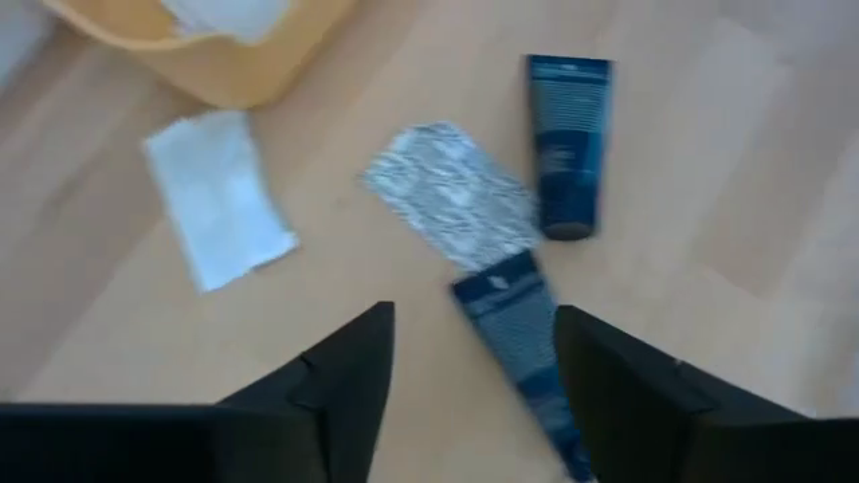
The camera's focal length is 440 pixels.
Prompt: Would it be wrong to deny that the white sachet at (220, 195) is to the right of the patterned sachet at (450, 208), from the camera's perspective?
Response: no

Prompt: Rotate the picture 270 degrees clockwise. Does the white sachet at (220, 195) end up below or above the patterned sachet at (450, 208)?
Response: below

